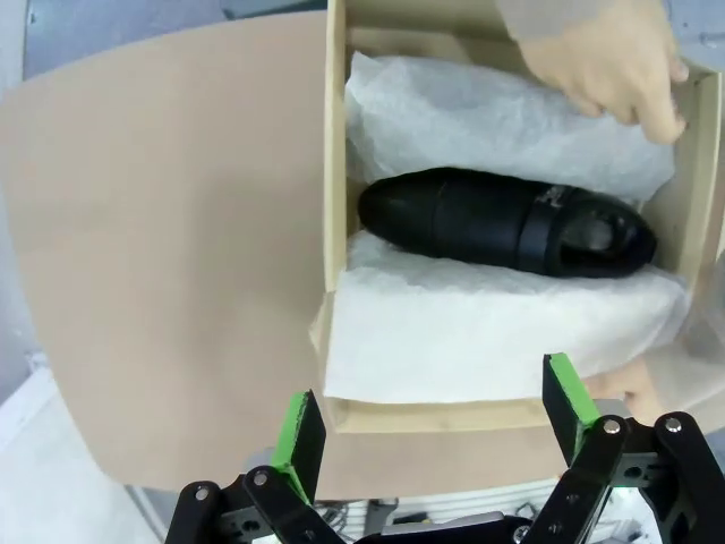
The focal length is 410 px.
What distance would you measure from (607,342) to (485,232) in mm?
164

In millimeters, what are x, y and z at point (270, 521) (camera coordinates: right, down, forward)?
(-21, 54, 78)

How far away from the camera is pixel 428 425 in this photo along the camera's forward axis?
43.9 centimetres

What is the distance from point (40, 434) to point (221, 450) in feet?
4.41

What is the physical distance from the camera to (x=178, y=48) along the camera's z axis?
328mm

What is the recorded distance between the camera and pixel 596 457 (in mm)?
77

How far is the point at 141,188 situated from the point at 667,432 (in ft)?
1.47

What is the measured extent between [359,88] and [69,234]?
14.90 inches

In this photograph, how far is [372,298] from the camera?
29.4 centimetres

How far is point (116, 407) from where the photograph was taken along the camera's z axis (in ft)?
1.58

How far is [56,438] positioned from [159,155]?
1.61m

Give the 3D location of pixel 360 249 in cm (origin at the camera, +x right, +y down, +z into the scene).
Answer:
(-0.3, -2.3, 33.1)

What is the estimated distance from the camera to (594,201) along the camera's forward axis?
30.0 centimetres

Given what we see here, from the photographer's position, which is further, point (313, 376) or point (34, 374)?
point (34, 374)

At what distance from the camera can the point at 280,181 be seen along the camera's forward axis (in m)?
0.38

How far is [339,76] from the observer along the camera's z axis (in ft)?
0.81

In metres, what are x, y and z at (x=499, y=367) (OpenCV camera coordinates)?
(0.120, 0.079, 0.348)

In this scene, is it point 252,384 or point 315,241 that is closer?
point 315,241

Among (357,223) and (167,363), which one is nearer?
(357,223)

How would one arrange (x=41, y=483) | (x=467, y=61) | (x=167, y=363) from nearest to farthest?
(x=467, y=61)
(x=167, y=363)
(x=41, y=483)

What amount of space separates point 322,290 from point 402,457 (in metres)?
0.26

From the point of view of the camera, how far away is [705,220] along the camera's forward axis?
27.0 centimetres

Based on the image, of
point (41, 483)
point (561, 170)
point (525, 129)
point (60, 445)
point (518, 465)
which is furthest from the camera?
point (60, 445)
